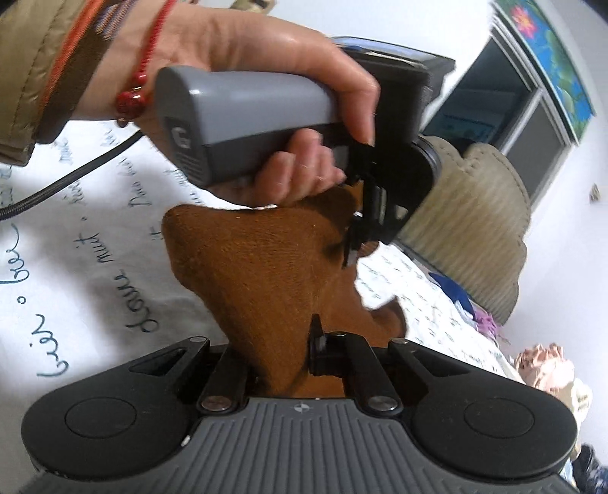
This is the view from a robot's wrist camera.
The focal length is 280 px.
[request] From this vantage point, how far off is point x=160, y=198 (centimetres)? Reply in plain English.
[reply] From the viewpoint of this photo, point x=160, y=198 is 25.6cm away.
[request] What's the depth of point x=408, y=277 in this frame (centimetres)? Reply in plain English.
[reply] Point x=408, y=277 is at a depth of 59.4cm.
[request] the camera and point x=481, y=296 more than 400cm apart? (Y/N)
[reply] N
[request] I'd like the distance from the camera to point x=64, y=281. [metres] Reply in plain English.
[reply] The z-distance from the camera to point x=64, y=281 is 0.129m.
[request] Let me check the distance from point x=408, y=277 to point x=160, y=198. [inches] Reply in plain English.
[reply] Point x=408, y=277 and point x=160, y=198 sit about 20.4in from each other.
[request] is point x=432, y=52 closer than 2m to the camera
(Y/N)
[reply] Y
